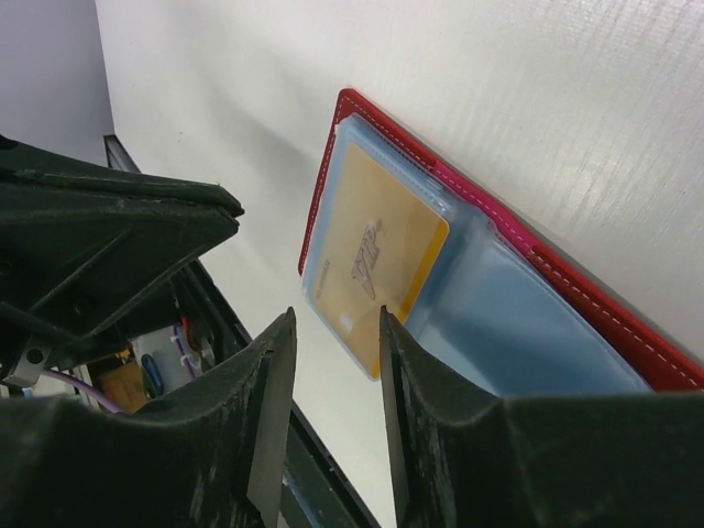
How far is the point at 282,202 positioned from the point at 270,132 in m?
0.04

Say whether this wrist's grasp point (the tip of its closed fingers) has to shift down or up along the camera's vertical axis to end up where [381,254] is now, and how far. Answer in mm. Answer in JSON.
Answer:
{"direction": "up", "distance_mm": 24}

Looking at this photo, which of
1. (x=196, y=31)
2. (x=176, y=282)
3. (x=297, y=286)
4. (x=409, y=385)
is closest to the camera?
(x=409, y=385)

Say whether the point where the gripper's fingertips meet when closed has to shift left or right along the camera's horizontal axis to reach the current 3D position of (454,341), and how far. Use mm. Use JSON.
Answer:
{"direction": "right", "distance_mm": 41}

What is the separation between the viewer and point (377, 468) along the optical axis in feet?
0.77

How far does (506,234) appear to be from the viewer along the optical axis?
0.419 feet

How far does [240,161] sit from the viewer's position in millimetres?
269

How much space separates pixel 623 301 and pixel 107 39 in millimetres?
538

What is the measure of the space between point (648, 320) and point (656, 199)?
3.0 centimetres

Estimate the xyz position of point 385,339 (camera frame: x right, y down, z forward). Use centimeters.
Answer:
(0.9, 2.1, 12.5)

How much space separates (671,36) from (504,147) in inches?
1.75

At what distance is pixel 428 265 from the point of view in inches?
5.62

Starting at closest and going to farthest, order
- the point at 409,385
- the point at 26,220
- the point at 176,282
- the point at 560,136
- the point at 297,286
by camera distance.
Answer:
the point at 409,385
the point at 560,136
the point at 26,220
the point at 297,286
the point at 176,282

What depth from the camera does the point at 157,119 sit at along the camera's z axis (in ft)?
1.26

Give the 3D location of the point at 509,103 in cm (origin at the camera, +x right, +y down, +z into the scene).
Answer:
(4.3, -4.5, 12.0)

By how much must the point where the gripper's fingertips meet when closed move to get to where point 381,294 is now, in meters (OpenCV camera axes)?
(0.016, -0.009, 0.018)

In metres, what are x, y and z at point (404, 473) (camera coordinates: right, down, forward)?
(0.009, 0.038, 0.079)

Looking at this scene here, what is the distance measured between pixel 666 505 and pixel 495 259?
10.1 cm

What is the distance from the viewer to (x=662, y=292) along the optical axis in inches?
3.99

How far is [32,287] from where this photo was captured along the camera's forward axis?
156mm

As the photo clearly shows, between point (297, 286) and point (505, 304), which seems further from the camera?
point (297, 286)

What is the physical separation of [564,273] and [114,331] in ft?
1.36

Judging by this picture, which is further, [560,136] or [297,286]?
[297,286]

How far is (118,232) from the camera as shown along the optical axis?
5.92 inches

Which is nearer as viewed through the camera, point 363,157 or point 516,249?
point 516,249

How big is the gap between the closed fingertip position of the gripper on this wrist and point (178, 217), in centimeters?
6.7

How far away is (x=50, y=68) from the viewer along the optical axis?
1.688ft
